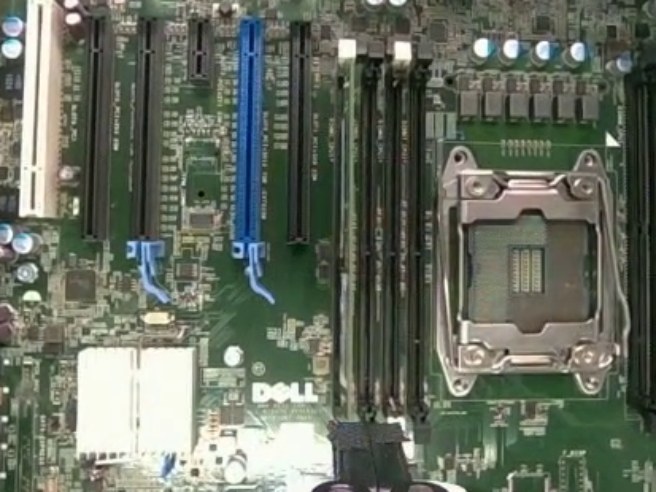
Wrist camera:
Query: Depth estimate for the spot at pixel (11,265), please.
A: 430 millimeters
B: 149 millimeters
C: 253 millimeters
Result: C: 253 millimeters
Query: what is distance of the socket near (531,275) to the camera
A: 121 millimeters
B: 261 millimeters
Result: B: 261 millimeters
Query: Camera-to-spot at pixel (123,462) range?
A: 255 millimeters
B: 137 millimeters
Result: A: 255 millimeters
